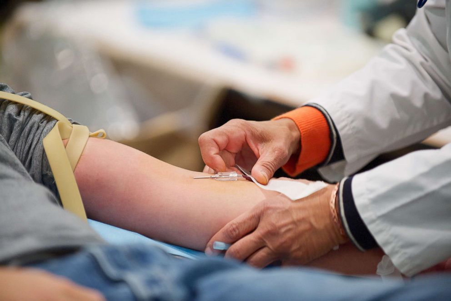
more remote of point (16, 209) and the orange knit cuff located at (308, 138): orange knit cuff located at (308, 138)
more remote of point (134, 183) and point (401, 106): point (401, 106)
range to the lab coat cuff located at (353, 218) (cm): 78.8
point (333, 211) camera depth (cm): 80.4
